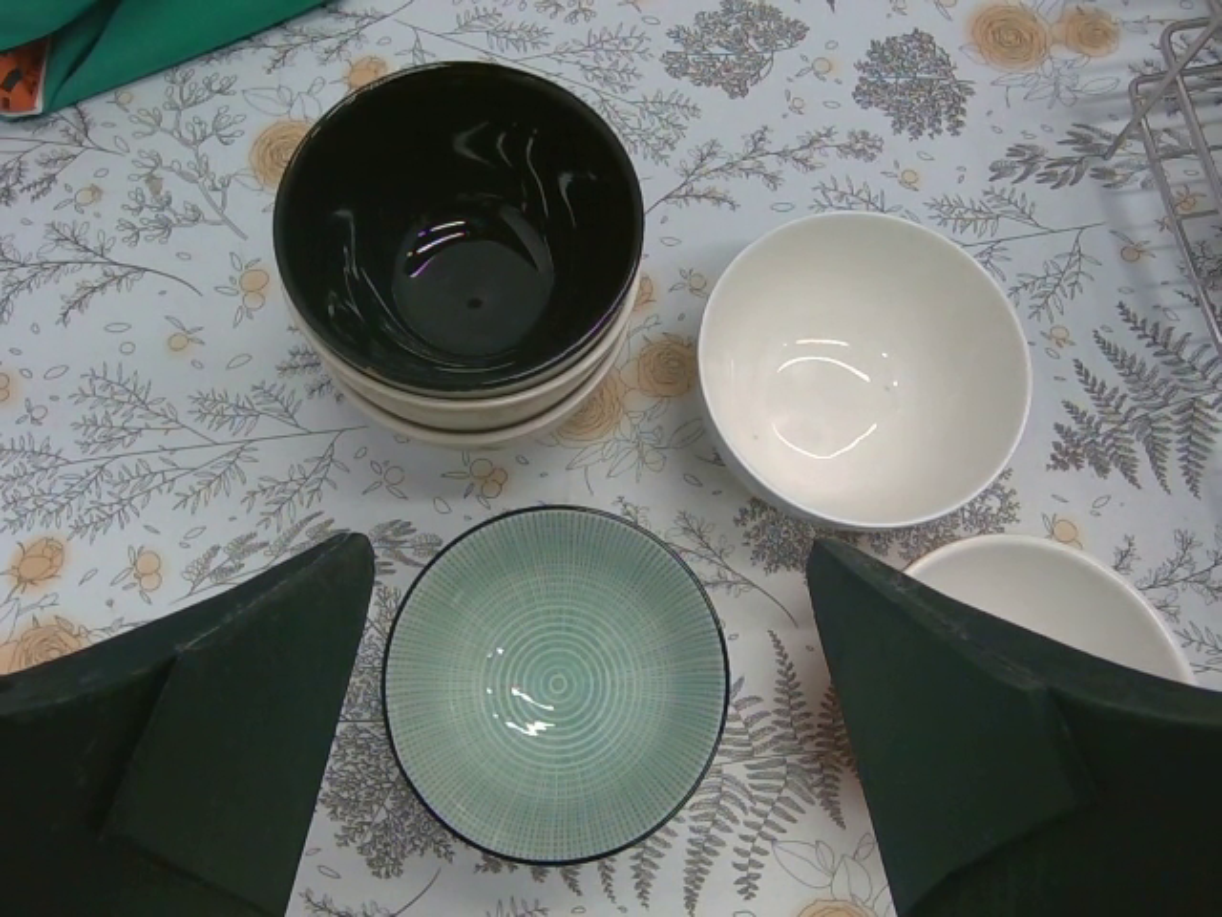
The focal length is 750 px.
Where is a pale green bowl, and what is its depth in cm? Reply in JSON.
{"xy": [558, 673], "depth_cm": 29.1}
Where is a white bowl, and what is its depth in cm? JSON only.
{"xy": [867, 363], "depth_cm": 30.5}
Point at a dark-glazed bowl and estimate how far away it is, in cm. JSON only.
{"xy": [461, 214], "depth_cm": 26.7}
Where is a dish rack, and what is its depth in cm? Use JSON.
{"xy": [1190, 85], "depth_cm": 36.5}
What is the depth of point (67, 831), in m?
0.07
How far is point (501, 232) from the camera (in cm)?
26.8
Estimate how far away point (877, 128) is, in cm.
35.7
